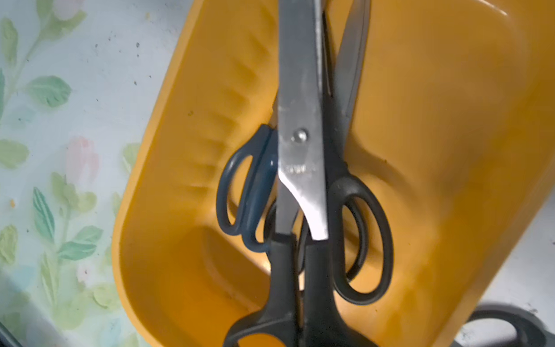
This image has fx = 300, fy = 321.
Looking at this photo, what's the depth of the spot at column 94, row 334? Looks like 269 mm.
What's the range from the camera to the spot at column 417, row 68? Roughly 175 mm.
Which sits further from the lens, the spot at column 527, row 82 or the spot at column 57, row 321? The spot at column 57, row 321, it's more distant.
